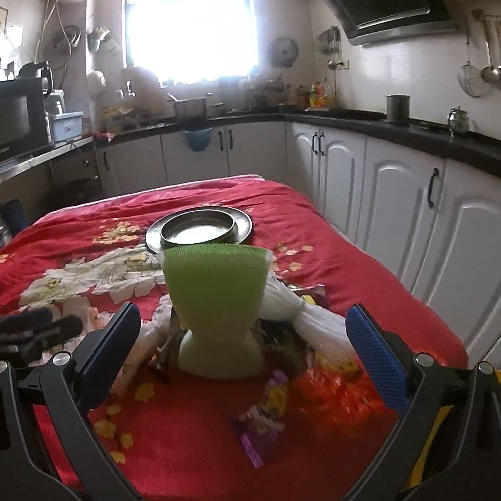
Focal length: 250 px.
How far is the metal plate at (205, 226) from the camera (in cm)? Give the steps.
Actual span ≈ 14.1 cm
Edges: (160, 230), (234, 223)
Span in pixels = √((234 − 160)² + (230 − 223)²) = 74 px
Depth = focal length × actual span ÷ span in pixels = 250 × 14.1 ÷ 74 = 47.6 cm
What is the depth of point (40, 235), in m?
0.490
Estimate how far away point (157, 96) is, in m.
1.691
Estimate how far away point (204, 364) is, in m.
0.199
